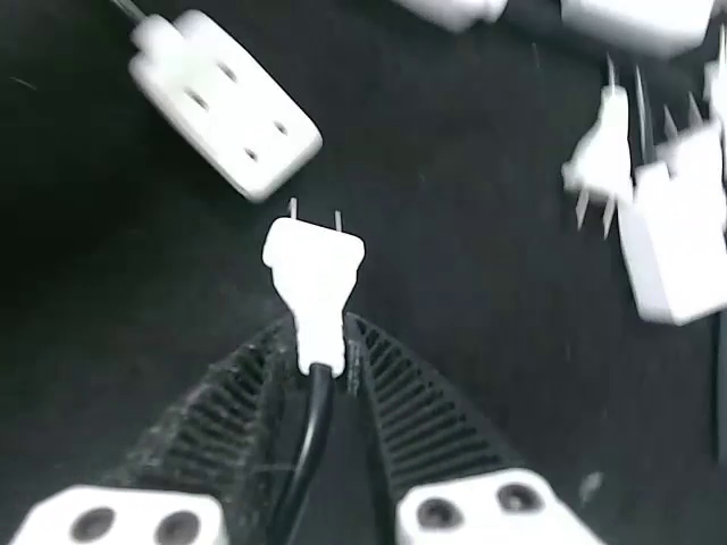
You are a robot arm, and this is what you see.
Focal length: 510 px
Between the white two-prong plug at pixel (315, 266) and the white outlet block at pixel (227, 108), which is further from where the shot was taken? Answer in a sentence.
Comparing how far the white outlet block at pixel (227, 108) and the white two-prong plug at pixel (315, 266) are from the camera, the farther is the white outlet block.

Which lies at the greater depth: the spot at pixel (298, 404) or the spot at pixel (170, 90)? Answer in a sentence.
Of the spot at pixel (298, 404) and the spot at pixel (170, 90), the more distant from the viewpoint is the spot at pixel (298, 404).

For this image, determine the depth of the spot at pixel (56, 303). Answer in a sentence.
The depth of the spot at pixel (56, 303) is 160mm.

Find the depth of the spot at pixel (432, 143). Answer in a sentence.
The spot at pixel (432, 143) has a depth from the camera of 186mm.

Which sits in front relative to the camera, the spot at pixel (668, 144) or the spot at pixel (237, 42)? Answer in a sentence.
Comparing how far the spot at pixel (668, 144) and the spot at pixel (237, 42) are from the camera, the nearer is the spot at pixel (237, 42).

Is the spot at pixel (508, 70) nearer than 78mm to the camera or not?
no

